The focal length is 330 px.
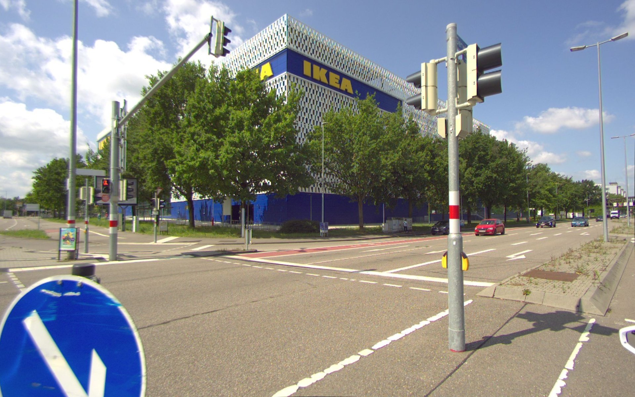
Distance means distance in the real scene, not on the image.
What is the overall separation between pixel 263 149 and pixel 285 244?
1101cm

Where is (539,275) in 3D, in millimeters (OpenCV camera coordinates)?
(4525, 1481, 6722)

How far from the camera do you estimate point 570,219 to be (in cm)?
4805

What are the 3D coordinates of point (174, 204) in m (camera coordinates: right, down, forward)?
(-32.76, 0.90, 73.37)

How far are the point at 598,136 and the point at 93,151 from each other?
2901 inches

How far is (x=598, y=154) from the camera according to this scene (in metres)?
16.9

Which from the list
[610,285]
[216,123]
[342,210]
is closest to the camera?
[610,285]

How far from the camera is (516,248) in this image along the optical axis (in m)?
14.6

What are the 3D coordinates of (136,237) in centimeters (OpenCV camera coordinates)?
(-1345, 257, 2383)

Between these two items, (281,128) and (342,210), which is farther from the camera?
(342,210)

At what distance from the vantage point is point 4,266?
10253 millimetres

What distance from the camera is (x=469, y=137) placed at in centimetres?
5293

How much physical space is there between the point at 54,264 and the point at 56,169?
274 feet

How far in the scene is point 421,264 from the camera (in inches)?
395

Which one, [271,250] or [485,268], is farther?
[271,250]

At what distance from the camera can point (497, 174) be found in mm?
51796

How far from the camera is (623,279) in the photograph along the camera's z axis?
23.7 ft

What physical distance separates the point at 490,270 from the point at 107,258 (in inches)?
519

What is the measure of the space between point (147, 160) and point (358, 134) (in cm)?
2132

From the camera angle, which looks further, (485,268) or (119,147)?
(119,147)

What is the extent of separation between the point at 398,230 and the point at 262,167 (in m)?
16.4

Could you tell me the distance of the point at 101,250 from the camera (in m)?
15.0

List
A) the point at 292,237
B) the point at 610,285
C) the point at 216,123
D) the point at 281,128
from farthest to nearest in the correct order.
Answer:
the point at 216,123 → the point at 281,128 → the point at 292,237 → the point at 610,285
